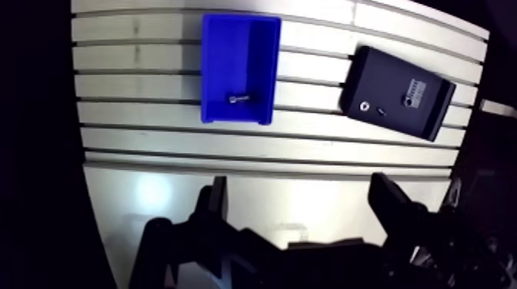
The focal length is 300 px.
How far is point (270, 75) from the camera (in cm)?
40.3
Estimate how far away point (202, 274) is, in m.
0.641
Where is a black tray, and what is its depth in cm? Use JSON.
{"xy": [395, 92], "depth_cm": 47.8}
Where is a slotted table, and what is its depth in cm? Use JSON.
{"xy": [230, 154], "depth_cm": 52.2}
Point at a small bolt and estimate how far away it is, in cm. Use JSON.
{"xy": [241, 97], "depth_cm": 46.8}
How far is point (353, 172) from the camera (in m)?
0.555
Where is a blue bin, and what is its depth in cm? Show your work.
Location: (238, 47)
Edge pixels: (201, 67), (277, 70)
Apparent span = √((277 − 201)² + (70 − 67)²) = 76 px
Physical span ≈ 10.3 cm
Depth = focal length × physical span ÷ apparent span = 300 × 10.3 ÷ 76 = 40.7 cm
